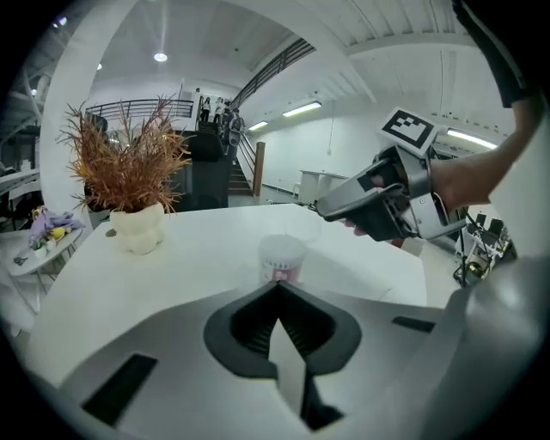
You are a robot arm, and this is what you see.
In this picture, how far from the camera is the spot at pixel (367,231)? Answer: 171 millimeters
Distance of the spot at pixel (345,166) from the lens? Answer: 2396 millimeters
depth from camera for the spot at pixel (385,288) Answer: 190 millimeters
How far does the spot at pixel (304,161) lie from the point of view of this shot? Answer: 3189 millimeters
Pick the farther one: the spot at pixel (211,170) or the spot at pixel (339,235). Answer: The spot at pixel (211,170)
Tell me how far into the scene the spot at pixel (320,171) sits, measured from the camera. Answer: 2890 millimeters
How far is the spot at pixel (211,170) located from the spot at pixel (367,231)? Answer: 864 millimeters
